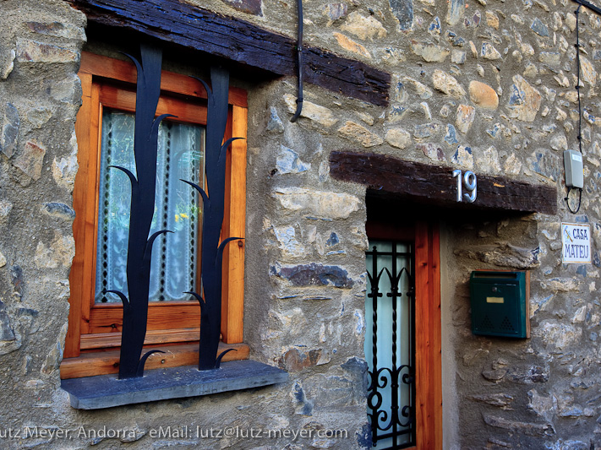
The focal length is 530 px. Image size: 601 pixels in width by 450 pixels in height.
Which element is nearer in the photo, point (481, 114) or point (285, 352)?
point (285, 352)

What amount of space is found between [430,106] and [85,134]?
5.42 ft

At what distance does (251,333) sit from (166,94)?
103 cm

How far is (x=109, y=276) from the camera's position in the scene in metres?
2.02

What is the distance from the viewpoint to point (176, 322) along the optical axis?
2.15 meters

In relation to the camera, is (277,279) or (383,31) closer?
(277,279)

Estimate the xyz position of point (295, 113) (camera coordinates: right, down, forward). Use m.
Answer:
(-0.02, -0.46, 2.21)

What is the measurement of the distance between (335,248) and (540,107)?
183cm

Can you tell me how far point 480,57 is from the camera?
9.74 feet

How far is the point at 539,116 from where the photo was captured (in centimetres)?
326

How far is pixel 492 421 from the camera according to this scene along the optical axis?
3150 millimetres

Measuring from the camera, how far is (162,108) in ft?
6.96

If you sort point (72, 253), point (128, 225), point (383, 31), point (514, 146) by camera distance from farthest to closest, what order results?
1. point (514, 146)
2. point (383, 31)
3. point (128, 225)
4. point (72, 253)

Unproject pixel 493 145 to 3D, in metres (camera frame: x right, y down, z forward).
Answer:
(1.08, -0.44, 2.99)

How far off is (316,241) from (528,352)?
5.43 feet

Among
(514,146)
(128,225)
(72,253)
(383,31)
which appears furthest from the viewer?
(514,146)

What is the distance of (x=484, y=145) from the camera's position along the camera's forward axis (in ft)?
9.67

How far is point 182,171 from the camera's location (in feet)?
7.27

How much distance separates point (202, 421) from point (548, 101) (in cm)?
277

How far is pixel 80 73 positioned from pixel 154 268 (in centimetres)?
78

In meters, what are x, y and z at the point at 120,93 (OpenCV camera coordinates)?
(-0.69, -0.50, 2.03)

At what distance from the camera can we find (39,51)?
5.40ft
